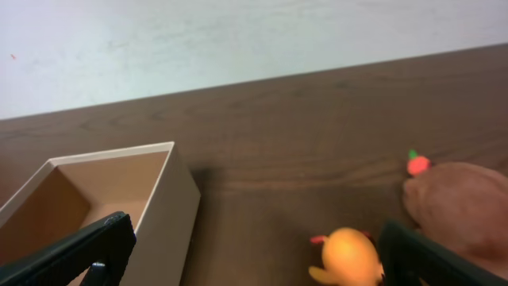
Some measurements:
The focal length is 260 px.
- Along the approach axis, how far is the brown plush toy ahead of the jaws in m? Leave out the unit.
= 0.103
- sideways move needed to align with the brown plush toy in m?
= right: 0.168
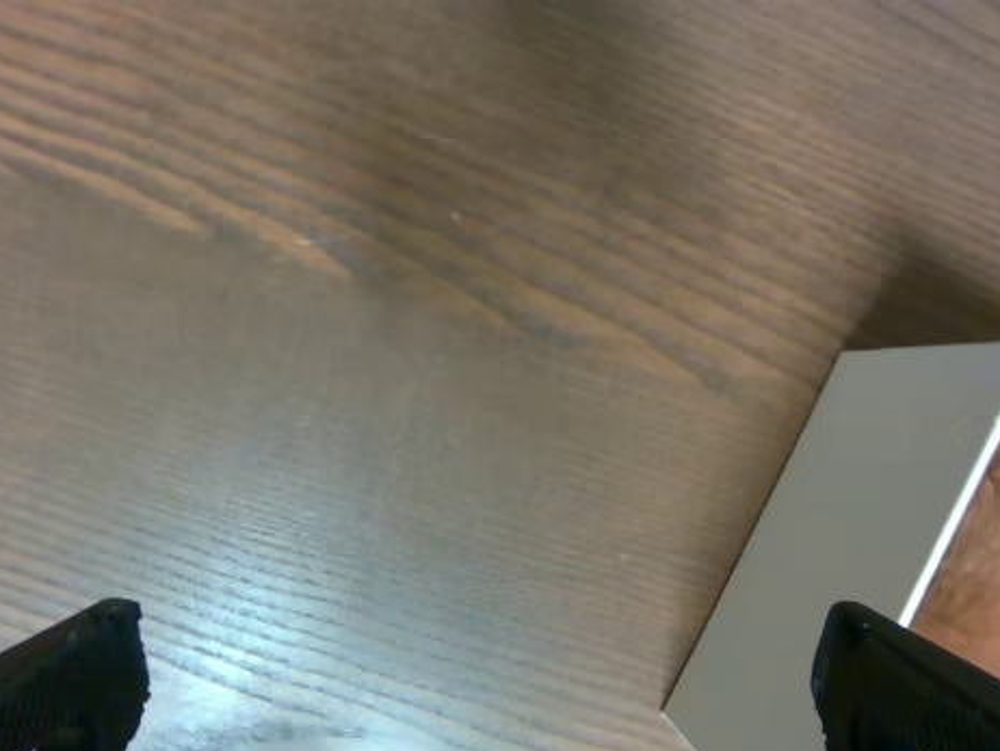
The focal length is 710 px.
- Along the approach axis, how far is the box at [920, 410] ahead of the jaws in m? Leave out the unit.
= 0.163
- sideways move needed to align with the box in m?
= right: 0.169
